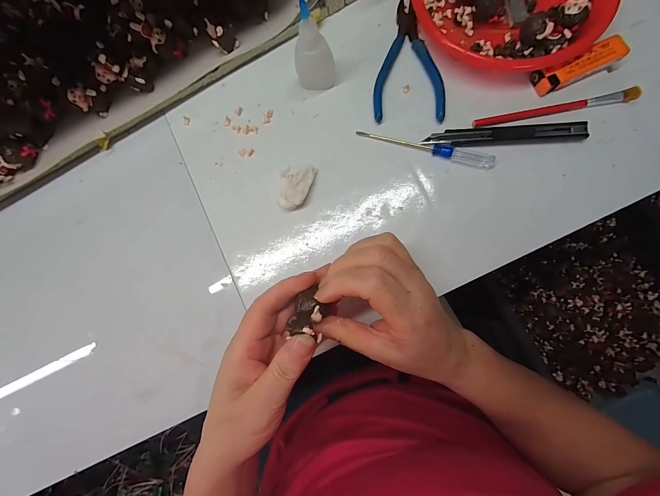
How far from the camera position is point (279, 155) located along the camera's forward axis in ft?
0.951

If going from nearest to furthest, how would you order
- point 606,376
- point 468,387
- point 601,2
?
point 468,387 < point 601,2 < point 606,376

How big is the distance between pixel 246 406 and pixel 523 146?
310 mm

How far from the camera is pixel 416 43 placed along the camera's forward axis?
0.285 meters

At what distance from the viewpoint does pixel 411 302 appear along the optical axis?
7.50 inches

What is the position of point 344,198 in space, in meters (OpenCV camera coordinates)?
(0.014, -0.047, 0.282)

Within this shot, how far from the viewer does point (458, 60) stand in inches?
11.20

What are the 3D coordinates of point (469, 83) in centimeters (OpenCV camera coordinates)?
(13.5, -15.9, 28.7)

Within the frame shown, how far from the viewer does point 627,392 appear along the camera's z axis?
25.21 inches

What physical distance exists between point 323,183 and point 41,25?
0.321 metres

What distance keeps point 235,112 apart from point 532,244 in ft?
1.008

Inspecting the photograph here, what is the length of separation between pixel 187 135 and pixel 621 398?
956 millimetres

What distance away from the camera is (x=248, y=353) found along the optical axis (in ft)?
0.669

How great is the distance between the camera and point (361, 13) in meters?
0.300

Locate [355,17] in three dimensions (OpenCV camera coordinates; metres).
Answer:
(0.026, -0.233, 0.300)

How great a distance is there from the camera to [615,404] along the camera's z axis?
64.3cm

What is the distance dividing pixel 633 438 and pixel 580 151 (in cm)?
24.3

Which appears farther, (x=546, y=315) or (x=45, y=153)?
(x=546, y=315)

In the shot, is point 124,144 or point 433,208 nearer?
point 433,208

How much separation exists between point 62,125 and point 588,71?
49.3cm

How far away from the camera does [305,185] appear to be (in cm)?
27.4

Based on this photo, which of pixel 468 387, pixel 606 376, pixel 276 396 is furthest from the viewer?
pixel 606 376

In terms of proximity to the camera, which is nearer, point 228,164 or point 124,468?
point 228,164
